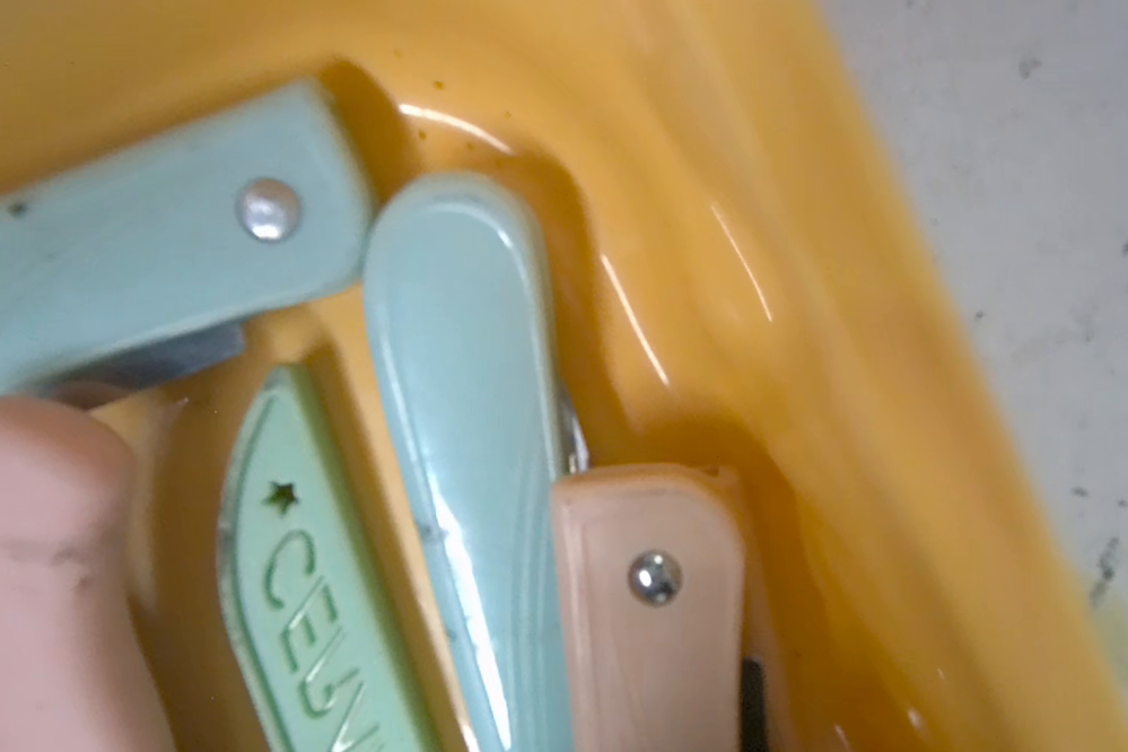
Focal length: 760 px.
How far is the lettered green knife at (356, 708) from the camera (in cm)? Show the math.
Physical size ≈ 2.1 cm
Opposite edges: (267, 740), (418, 687)
Size in pixels = sqrt((418 - 267)^2 + (740 - 687)^2) = 160 px
Depth = focal length * physical size / size in pixels = 760 * 2.1 / 160 = 10.0 cm
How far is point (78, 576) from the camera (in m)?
0.083
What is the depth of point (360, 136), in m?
0.092
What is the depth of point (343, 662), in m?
0.098
